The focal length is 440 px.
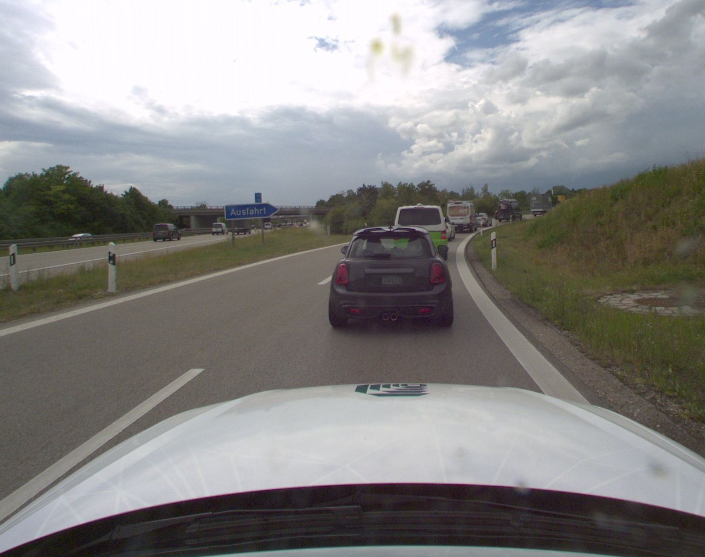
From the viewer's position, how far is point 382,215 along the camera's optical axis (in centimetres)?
5906

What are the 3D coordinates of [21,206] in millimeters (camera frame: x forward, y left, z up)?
(65006, 46537, 10447)

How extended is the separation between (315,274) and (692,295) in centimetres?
854

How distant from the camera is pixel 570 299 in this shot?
23.6 ft

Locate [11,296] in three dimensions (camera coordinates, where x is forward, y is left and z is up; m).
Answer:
(9.97, 7.15, -0.30)

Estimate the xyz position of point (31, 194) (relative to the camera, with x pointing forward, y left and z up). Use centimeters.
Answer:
(6740, 4709, 1263)

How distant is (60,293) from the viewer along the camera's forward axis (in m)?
10.1

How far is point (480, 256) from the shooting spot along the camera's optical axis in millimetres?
15186

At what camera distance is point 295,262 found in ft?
52.2

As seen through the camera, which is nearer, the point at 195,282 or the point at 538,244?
the point at 195,282

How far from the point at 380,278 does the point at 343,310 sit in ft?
2.15

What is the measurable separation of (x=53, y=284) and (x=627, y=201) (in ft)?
62.0

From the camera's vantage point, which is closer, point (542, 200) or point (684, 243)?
point (684, 243)

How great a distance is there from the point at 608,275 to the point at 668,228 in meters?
2.79

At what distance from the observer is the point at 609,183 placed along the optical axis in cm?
2238

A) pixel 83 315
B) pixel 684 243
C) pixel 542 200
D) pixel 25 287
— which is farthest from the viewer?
pixel 542 200

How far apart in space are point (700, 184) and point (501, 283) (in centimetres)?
723

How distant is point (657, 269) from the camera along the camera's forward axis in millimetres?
9259

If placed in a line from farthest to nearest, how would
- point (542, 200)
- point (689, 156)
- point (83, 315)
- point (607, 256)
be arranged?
point (542, 200)
point (689, 156)
point (607, 256)
point (83, 315)

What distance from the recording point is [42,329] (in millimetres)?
6880

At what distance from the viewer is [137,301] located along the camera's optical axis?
9.04 m

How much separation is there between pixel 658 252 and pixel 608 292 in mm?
2719

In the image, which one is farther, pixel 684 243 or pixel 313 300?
pixel 684 243
